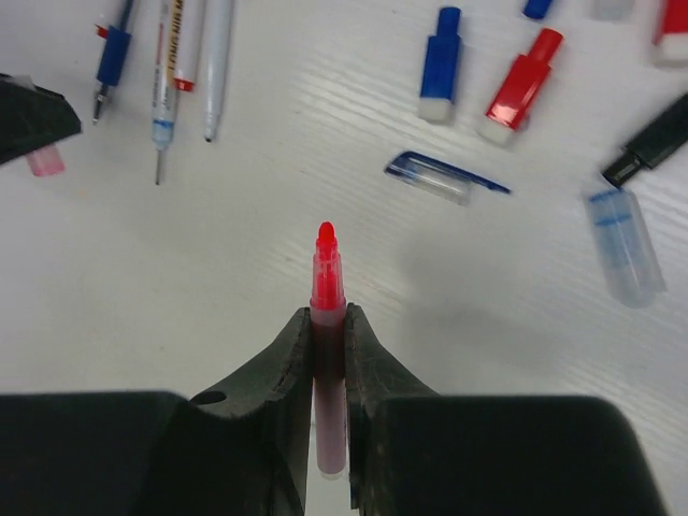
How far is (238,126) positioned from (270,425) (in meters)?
0.180

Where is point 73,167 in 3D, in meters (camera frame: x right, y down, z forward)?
(-0.167, -0.057, 0.258)

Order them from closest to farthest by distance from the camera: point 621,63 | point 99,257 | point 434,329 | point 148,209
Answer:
1. point 621,63
2. point 434,329
3. point 148,209
4. point 99,257

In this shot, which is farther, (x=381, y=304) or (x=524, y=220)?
(x=381, y=304)

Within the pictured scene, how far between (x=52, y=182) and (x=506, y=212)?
27.3 cm

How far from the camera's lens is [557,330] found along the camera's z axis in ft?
0.556

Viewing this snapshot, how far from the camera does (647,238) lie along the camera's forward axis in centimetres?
15.1

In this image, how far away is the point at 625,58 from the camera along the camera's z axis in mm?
145

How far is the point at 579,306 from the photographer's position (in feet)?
0.541

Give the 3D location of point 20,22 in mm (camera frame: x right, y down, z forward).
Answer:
(-195, -143, 253)

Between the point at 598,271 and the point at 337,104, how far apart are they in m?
0.127

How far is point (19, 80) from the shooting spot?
15.9 cm

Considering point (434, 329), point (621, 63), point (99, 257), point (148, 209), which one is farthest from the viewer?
point (99, 257)

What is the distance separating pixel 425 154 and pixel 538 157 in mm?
44

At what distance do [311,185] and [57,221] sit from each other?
18.6 cm

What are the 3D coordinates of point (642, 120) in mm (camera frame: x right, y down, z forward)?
(103, -49, 147)

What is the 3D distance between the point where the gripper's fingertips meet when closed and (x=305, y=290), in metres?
0.064

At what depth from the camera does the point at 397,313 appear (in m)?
0.195

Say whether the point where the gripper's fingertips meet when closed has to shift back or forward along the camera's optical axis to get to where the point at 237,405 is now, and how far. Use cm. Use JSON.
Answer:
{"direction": "back", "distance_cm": 8.2}

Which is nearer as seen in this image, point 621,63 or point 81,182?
point 621,63

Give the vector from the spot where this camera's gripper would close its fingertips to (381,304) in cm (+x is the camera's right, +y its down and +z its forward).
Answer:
(2.1, 0.1, 4.8)

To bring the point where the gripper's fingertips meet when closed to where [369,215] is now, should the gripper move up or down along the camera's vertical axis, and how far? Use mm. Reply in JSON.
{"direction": "up", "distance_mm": 39}

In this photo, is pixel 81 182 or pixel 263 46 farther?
pixel 81 182

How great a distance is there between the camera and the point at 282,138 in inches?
7.91

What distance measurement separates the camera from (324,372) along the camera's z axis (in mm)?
131

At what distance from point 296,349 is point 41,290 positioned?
0.910 ft

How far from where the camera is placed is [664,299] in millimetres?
153
